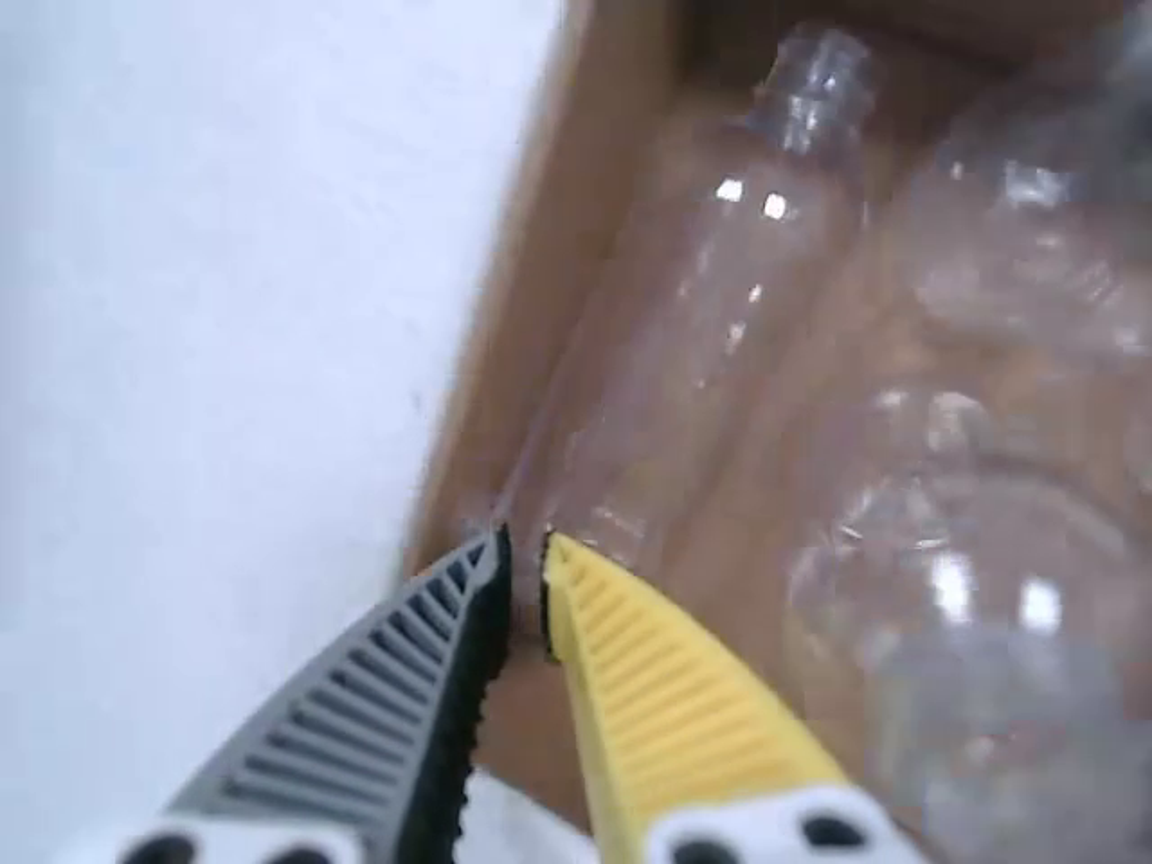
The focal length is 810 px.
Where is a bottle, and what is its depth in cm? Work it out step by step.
Position in the image: (746, 229)
Endpoints: (617, 255), (779, 350)
Size in the image = √((779 − 617)² + (350 − 255)²) = 188 px
True size ≈ 4.2 cm
Depth = focal length × true size ÷ size in the image = 810 × 4.2 ÷ 188 = 18.1 cm
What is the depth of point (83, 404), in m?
0.244
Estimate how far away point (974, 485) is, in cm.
17.3
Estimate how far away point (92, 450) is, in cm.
24.6
